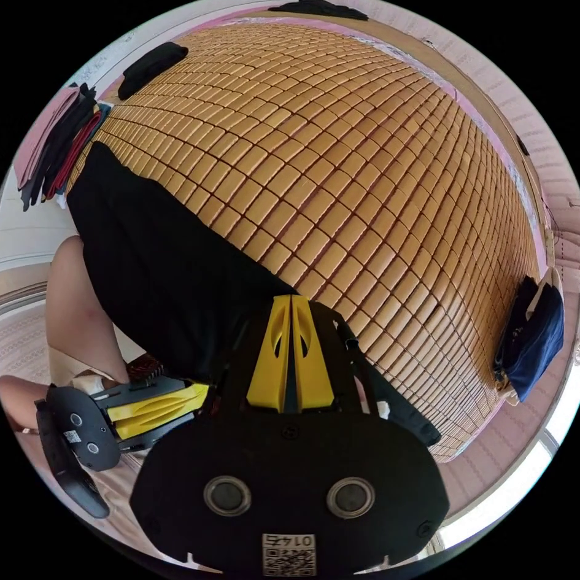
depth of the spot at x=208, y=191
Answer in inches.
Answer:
6.0 in
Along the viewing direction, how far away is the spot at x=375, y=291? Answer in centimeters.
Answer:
16.5 cm
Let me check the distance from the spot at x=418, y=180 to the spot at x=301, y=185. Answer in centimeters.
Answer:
15.0 cm
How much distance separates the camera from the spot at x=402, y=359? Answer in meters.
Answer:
0.174 m
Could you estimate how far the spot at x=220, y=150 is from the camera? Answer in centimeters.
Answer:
14.4 cm
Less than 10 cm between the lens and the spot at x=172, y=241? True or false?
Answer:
False
